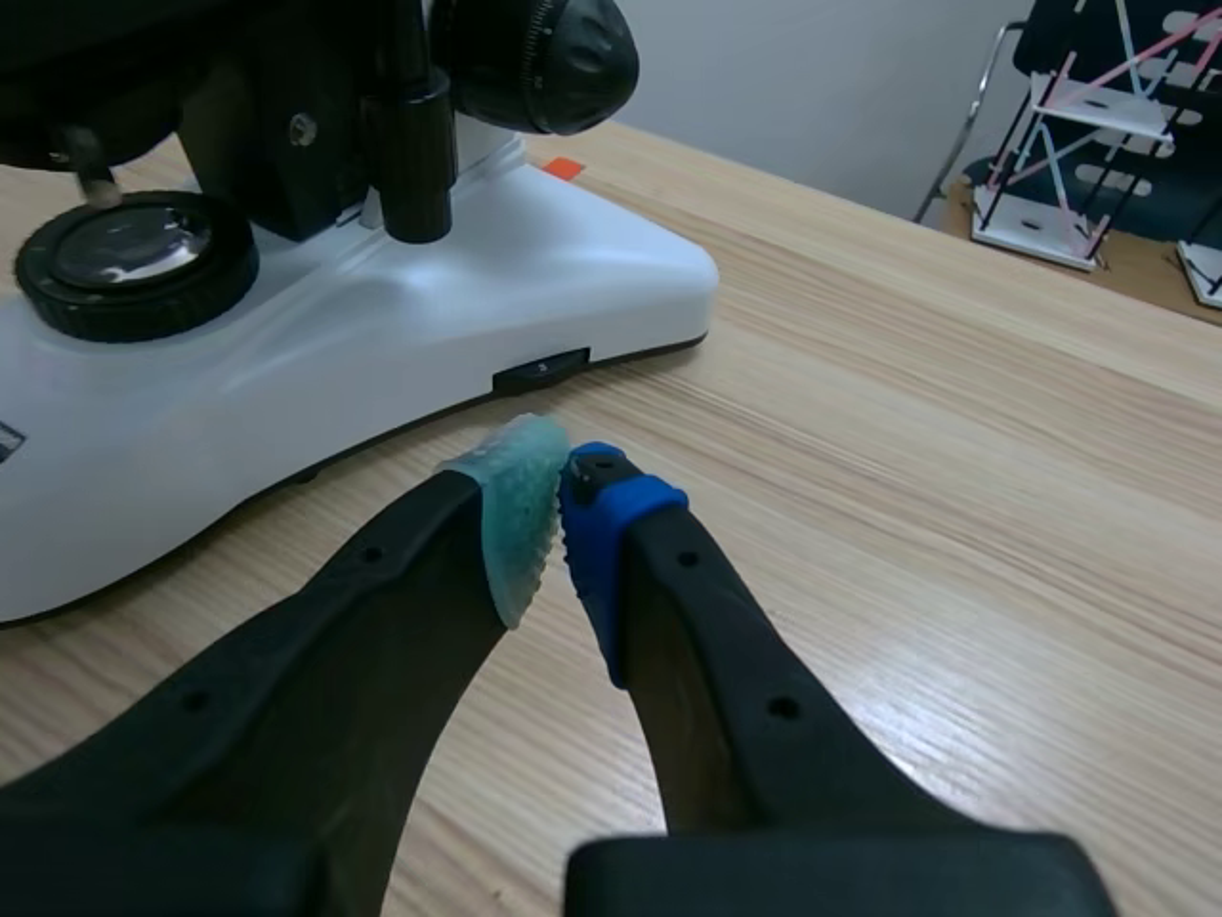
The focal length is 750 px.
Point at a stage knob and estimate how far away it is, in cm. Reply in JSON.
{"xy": [415, 163], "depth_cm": 21.3}
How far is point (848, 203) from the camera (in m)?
0.449
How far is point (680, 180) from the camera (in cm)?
44.9
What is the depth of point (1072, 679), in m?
0.253
